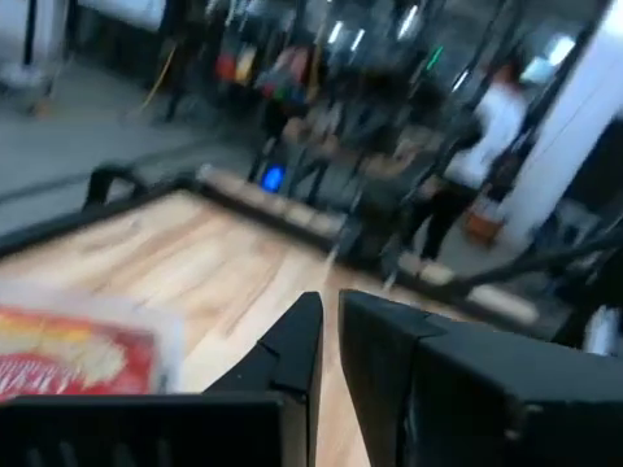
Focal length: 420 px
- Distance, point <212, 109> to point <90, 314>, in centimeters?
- Approximately 339.0 cm.
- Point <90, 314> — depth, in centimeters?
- Approximately 32.4 cm.
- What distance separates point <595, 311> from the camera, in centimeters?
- Approximately 76.1 cm.
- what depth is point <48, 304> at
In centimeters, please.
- Approximately 31.4 cm.
